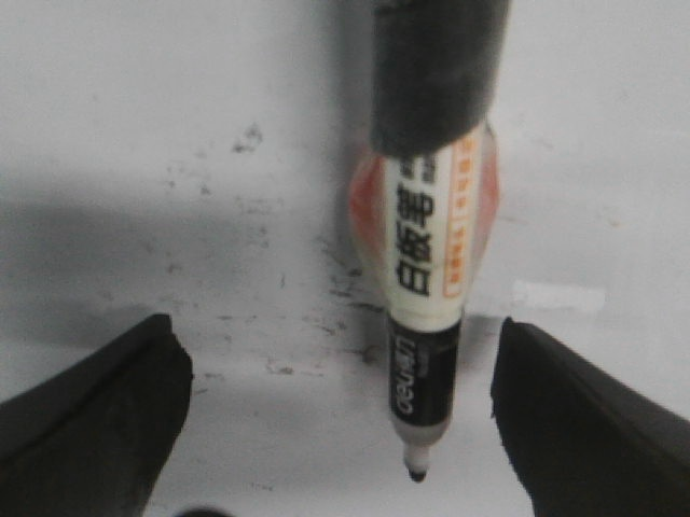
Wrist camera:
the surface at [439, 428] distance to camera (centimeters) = 11.7
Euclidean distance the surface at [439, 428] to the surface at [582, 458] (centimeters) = 3.9
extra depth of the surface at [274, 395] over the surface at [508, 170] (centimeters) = 4.2
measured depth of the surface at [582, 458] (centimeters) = 8.2
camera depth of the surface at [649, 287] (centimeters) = 12.8
